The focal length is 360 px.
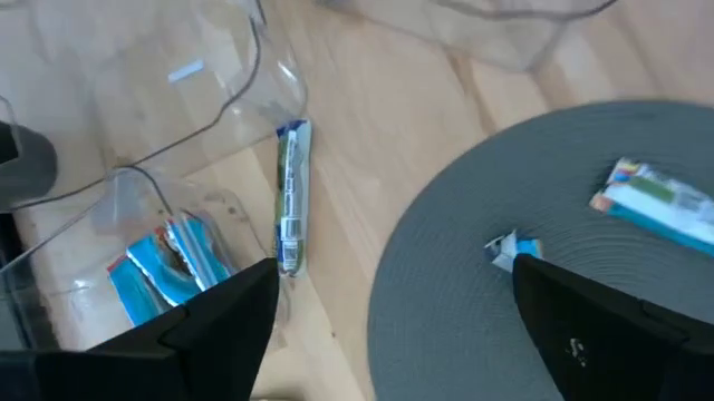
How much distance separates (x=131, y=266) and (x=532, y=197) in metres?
0.366

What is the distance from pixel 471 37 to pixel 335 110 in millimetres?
129

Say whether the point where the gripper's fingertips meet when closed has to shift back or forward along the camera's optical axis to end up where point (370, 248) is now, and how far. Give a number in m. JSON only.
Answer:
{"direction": "forward", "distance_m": 0.208}

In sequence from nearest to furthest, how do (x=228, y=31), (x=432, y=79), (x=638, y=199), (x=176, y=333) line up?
1. (x=176, y=333)
2. (x=638, y=199)
3. (x=432, y=79)
4. (x=228, y=31)

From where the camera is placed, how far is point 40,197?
39.4 centimetres

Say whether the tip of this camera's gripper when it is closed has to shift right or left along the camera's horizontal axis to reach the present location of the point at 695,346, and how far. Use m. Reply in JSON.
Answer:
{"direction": "right", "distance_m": 0.042}

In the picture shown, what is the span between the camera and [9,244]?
1.329ft

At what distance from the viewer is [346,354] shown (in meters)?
0.327

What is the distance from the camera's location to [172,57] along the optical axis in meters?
0.367

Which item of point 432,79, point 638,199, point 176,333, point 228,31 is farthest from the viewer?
point 228,31

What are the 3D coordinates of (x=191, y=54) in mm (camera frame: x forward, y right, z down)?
(362, -170, -152)

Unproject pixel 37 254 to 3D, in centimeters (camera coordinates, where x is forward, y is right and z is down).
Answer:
(40.8, -36.8, 5.8)

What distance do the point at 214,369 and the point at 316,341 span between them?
10.97 inches

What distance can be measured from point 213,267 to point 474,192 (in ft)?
0.796

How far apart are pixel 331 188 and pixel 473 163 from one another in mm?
124

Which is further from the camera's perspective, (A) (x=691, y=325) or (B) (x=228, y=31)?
(B) (x=228, y=31)

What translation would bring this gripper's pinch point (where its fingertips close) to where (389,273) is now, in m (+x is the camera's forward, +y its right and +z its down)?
(0.206, 0.016, 0.042)

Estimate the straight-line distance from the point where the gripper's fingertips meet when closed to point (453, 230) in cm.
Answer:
20.3

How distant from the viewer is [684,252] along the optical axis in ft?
0.862

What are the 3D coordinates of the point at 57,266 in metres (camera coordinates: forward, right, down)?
(0.402, -0.341, 0.071)

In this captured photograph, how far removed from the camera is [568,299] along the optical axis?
0.081 m

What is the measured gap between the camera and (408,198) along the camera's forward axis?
0.309 meters

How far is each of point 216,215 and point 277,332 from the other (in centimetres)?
12.8

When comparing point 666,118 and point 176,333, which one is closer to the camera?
point 176,333

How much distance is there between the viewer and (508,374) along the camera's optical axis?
0.294m

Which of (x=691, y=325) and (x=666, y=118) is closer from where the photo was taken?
(x=691, y=325)

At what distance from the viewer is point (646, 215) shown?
248mm
